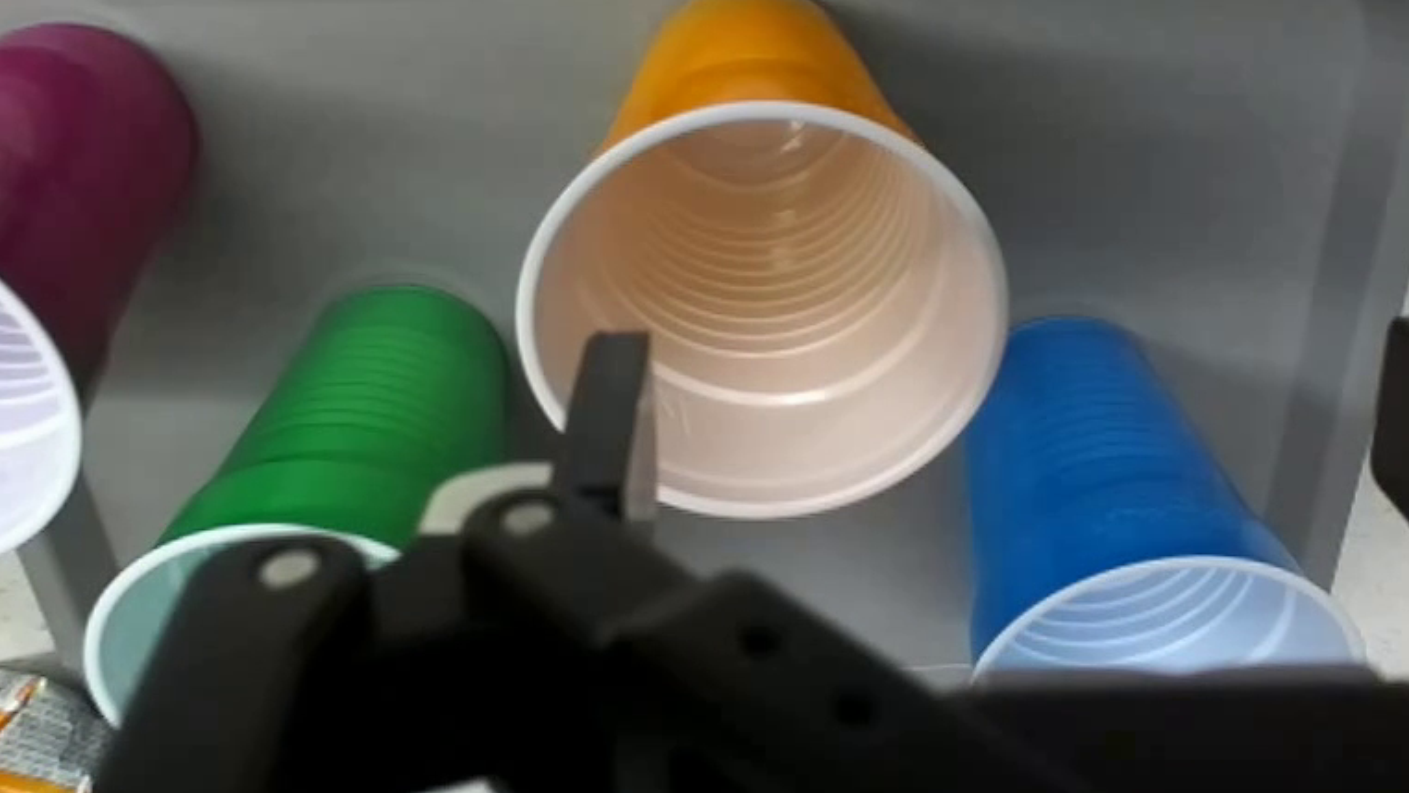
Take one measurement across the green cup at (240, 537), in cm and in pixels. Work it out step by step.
Actual size ≈ 13.6 cm
Opposite edges: (86, 674), (487, 321)
Size in pixels = √((487 - 86)² + (674 - 321)²) = 534 px
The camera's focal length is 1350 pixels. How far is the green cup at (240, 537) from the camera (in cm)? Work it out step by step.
Distance = focal length × actual size / size in pixels = 1350 × 13.6 / 534 = 34.4 cm
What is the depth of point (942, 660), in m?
0.476
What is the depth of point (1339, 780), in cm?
8.4
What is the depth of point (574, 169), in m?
0.371
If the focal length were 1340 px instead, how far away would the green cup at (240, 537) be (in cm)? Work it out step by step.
Distance = focal length × actual size / size in pixels = 1340 × 13.6 / 534 = 34.1 cm
